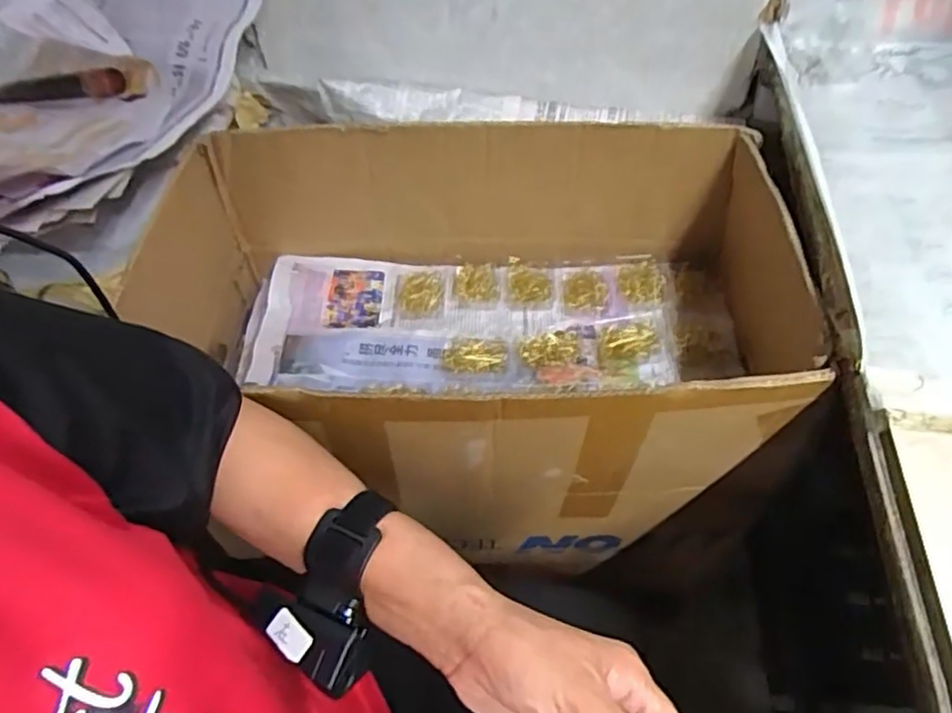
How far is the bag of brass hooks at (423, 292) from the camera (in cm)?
77.7
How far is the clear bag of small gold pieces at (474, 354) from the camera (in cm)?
72.0
